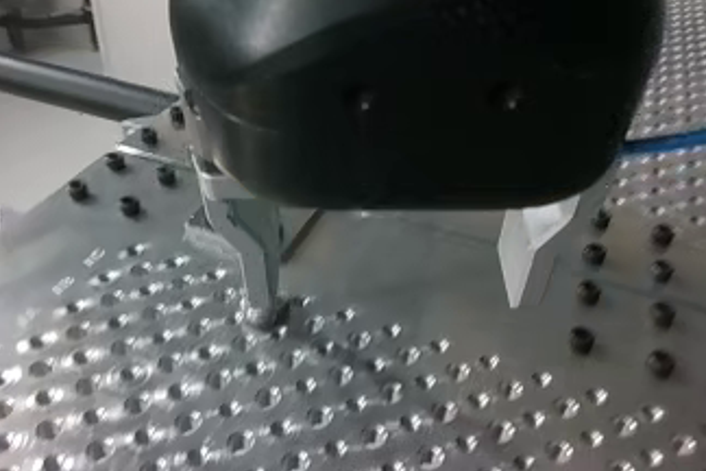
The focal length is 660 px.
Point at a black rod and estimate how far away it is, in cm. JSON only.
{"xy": [92, 94], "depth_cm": 48.1}
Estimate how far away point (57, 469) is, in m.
0.210
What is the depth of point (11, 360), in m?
0.243
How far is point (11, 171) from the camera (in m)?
1.628
